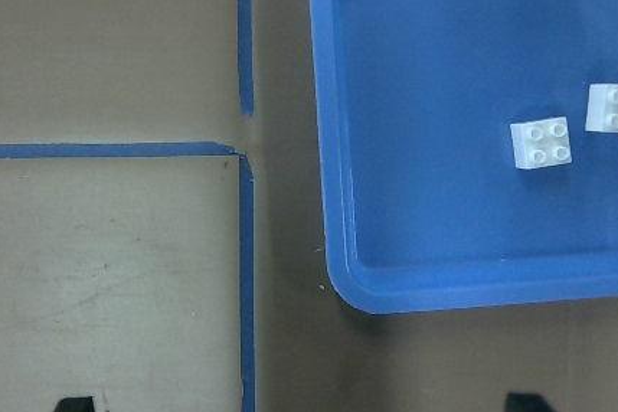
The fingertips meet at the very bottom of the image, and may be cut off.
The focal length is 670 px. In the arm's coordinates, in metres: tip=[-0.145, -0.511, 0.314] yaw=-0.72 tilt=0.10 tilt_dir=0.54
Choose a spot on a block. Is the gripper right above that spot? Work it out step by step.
Block: at (540, 141)
Where the gripper would land: (259, 232)
Gap right in the image ≈ 0.194 m
Gap up in the image ≈ 0.062 m
Image right, in the arm's axes = (cos(yaw), sin(yaw)) = (cos(-0.72), sin(-0.72)) = (0.752, -0.659)
Image up, in the arm's axes = (-sin(yaw), cos(yaw)) = (0.659, 0.752)
Move = gap right * image right + gap up * image up = 0.194 * (0.752, -0.659) + 0.062 * (0.659, 0.752) = (0.187, -0.081) m
Target = tip + move = (-0.145, -0.511) + (0.187, -0.081) = (0.042, -0.592) m
Length of the move = sqrt(0.187^2 + (-0.081)^2) = 0.204 m
Lined up (within 0.02 m)? 0.204 >= 0.02, so no
